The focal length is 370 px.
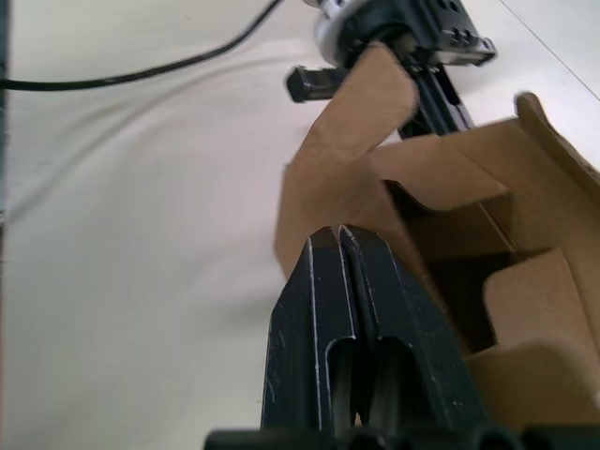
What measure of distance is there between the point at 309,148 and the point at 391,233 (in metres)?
0.041

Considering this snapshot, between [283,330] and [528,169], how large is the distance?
80 millimetres

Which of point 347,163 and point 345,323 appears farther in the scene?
point 347,163

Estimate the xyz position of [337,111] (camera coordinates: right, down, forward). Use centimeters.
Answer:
(1.2, -3.4, 10.9)

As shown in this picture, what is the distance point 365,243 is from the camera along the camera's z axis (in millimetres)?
77

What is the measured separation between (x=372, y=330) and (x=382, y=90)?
6.8 centimetres

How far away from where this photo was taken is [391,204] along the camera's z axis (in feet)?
0.316

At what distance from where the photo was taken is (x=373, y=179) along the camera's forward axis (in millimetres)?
100

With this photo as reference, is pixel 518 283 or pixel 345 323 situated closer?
pixel 345 323

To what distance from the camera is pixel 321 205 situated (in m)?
0.114

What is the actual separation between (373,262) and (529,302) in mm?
41

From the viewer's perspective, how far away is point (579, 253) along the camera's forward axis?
90mm

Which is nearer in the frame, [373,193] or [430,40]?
[373,193]

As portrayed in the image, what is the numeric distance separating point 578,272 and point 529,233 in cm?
1.4

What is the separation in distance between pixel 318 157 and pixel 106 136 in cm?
17.9

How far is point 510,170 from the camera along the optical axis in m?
0.100

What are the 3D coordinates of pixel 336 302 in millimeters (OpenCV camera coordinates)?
(7, 14, 64)

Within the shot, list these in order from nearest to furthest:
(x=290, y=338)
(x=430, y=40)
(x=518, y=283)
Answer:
(x=290, y=338) → (x=518, y=283) → (x=430, y=40)

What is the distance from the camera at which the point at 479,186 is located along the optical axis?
0.103 meters

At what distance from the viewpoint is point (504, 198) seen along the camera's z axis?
0.329 ft

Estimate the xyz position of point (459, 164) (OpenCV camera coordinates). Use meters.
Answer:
(0.047, -0.017, 0.105)

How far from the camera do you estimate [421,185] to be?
0.107m

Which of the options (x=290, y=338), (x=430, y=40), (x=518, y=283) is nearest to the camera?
(x=290, y=338)
